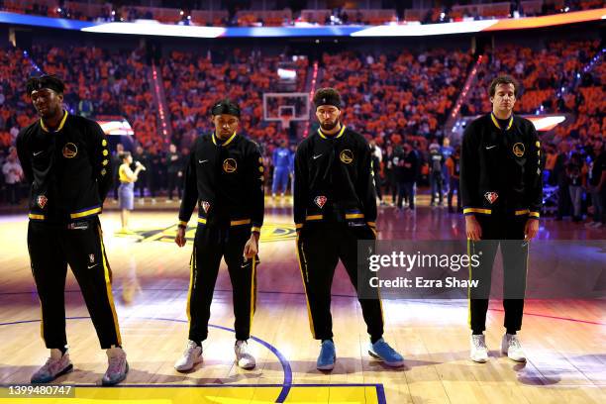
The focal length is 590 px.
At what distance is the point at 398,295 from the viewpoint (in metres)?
6.42

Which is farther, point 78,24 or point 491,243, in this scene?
point 78,24

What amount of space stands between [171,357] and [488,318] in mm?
2893

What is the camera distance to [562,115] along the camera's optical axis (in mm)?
19891

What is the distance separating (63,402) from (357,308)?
3.06 meters

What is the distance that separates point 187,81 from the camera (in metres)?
27.8

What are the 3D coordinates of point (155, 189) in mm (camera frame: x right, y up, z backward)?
(-5135, 432, -20688)

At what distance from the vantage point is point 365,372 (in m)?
4.04

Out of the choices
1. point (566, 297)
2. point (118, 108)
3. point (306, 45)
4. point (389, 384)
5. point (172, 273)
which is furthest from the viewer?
point (306, 45)

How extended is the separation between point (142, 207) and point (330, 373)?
1385 centimetres

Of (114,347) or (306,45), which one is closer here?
(114,347)

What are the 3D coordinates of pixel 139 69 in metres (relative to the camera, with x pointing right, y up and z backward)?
(-7.80, 6.29, -28.20)

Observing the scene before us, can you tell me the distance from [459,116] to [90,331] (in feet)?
71.6

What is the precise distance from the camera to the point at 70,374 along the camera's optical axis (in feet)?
13.1

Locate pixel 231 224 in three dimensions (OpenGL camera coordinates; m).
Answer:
(-0.49, -0.15, -4.08)

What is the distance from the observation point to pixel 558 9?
25.9 meters

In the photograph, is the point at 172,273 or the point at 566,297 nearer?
the point at 566,297

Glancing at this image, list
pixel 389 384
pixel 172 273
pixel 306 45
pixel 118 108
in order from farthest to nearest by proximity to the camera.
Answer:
pixel 306 45 → pixel 118 108 → pixel 172 273 → pixel 389 384

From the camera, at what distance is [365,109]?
25.9 metres

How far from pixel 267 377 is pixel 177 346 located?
105 cm

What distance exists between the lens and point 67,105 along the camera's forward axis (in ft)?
79.4

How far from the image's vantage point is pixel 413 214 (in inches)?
560

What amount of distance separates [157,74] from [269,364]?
1031 inches
